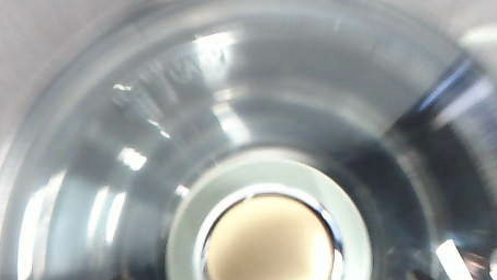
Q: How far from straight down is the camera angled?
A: about 12 degrees
